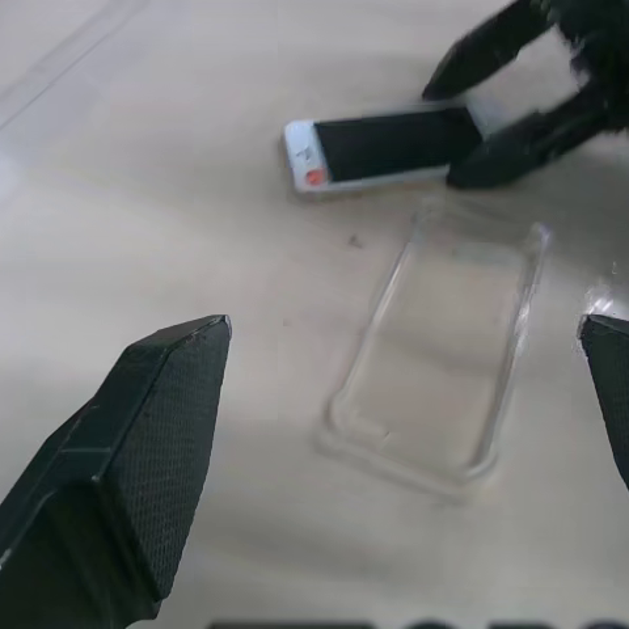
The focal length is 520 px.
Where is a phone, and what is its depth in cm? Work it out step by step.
Location: (354, 153)
Endpoints: (288, 159), (482, 136)
Span in pixels = √((482 - 288)² + (159 - 136)²) = 195 px
Actual span ≈ 10.1 cm
Distance from the camera = focal length × actual span / span in pixels = 520 × 10.1 / 195 = 26.9 cm
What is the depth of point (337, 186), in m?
0.24
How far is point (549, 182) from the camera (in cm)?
24.9
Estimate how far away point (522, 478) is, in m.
0.17
